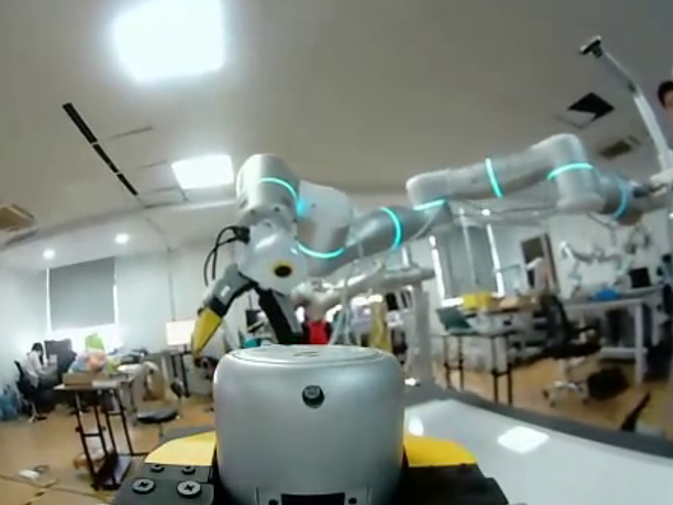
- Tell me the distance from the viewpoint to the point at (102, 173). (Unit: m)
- About 2.502 metres
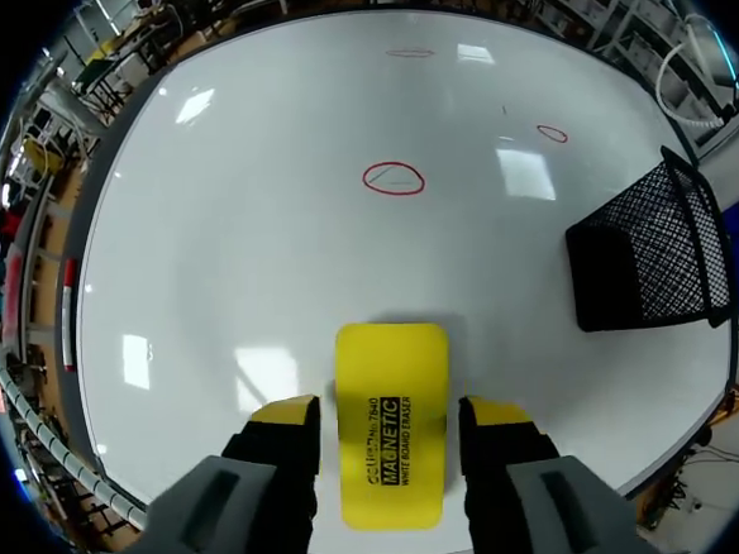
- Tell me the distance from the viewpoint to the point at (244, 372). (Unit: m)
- About 0.138 metres
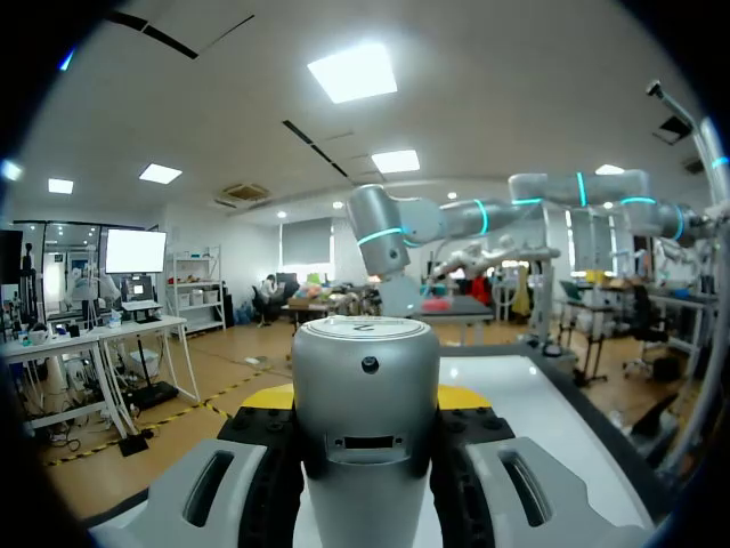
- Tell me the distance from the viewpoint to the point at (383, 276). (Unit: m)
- About 0.495 metres
